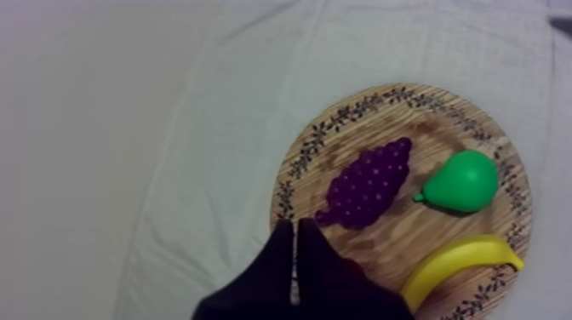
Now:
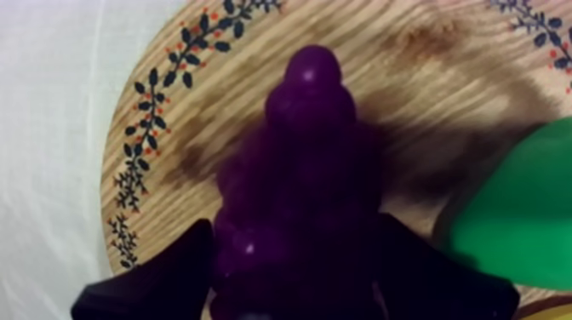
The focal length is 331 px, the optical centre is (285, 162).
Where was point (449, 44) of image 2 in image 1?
[431, 129]
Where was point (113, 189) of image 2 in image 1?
[288, 167]
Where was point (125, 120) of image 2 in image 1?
[304, 139]
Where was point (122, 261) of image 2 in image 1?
[279, 203]
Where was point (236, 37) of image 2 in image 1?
[358, 117]
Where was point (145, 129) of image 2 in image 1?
[313, 144]
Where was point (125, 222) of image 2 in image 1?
[290, 183]
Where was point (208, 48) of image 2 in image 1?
[347, 119]
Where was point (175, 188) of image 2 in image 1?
[321, 170]
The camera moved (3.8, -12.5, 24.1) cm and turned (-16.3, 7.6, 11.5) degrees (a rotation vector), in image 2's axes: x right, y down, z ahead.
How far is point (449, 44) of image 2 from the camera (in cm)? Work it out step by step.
In image 1: (431, 129)
Lens distortion: too large to triangulate
Depth ~ 12.0 cm
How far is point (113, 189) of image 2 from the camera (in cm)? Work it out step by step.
In image 1: (288, 167)
Lens distortion: too large to triangulate
Depth ~ 17.5 cm
